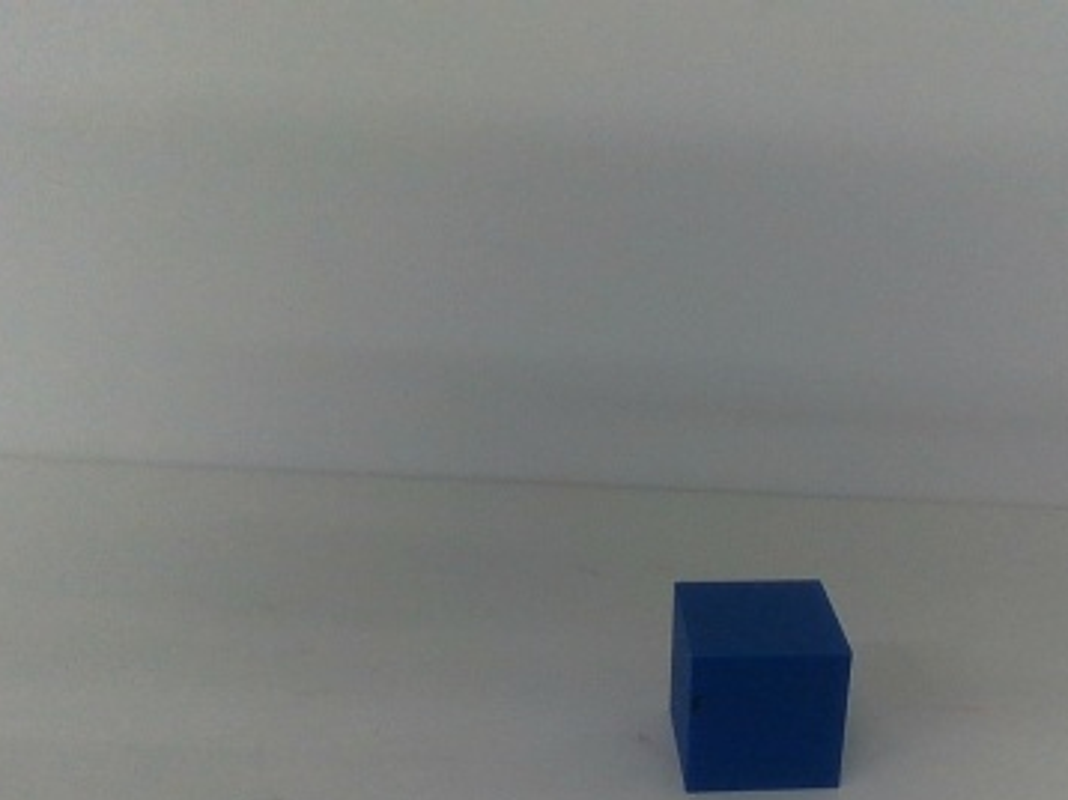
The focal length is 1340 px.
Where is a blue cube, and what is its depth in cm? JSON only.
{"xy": [762, 652], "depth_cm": 41.0}
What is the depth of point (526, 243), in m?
0.625
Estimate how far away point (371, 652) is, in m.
0.510
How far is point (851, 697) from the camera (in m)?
0.490
